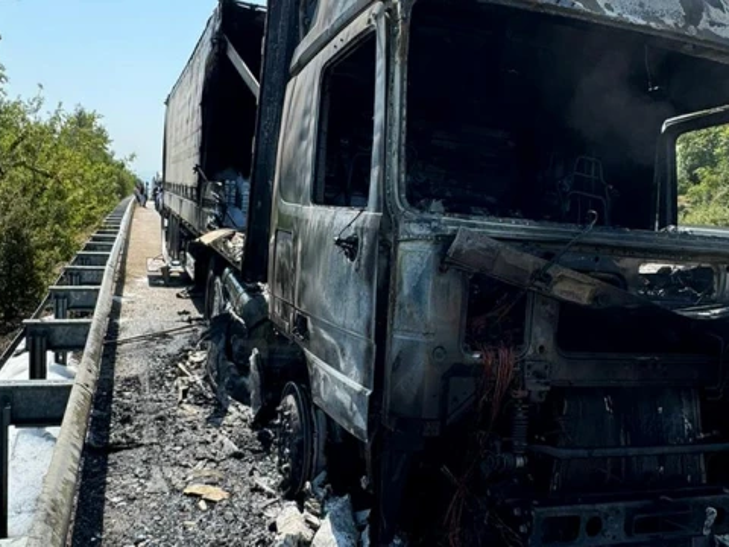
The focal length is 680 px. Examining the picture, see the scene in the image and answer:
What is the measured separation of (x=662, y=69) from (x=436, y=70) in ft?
4.48

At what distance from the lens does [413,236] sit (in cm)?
249

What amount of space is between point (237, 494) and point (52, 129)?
64.6 feet

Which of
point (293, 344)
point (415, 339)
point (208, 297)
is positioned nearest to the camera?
point (415, 339)

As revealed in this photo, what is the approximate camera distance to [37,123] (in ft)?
60.1

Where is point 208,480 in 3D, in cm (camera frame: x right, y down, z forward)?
(-93, 124, 406)

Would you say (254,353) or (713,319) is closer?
(713,319)

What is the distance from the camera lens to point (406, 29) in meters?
2.67

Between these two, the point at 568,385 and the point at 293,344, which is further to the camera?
the point at 293,344

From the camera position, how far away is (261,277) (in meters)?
5.07

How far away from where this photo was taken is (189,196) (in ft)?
28.3

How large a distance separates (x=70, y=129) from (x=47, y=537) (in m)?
27.7

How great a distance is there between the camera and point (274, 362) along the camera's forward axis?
13.9ft

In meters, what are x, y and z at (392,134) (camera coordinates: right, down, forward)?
(0.11, -0.54, 2.69)

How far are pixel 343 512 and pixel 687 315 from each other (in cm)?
174

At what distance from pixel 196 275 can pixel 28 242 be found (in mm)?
2719

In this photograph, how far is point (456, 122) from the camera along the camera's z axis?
4.70 m

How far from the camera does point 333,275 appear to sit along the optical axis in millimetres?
3098

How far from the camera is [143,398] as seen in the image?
5.58 meters

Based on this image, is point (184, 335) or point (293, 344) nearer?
point (293, 344)

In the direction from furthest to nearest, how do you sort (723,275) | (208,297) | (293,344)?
(208,297) → (293,344) → (723,275)

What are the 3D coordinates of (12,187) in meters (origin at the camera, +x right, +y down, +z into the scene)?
(-5.09, -1.24, 9.68)

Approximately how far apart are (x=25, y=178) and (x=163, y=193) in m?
4.16
